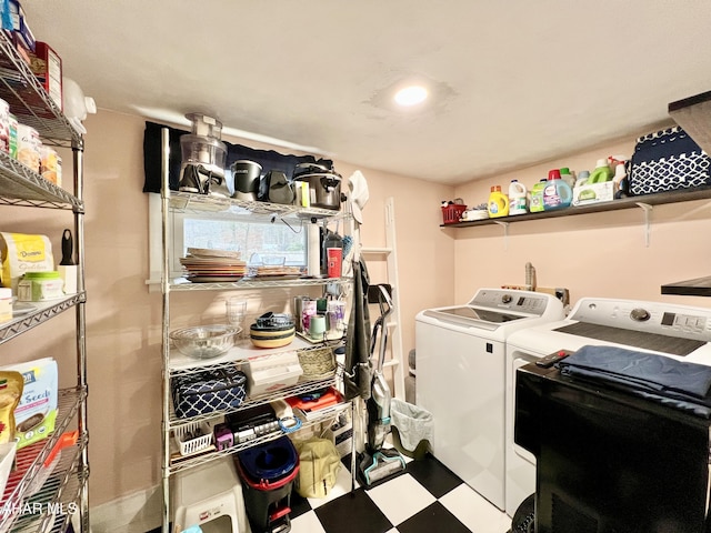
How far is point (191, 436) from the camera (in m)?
1.372
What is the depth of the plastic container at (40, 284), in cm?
91.4
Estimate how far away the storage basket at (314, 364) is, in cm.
171.1
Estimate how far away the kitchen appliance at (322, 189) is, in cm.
161.9
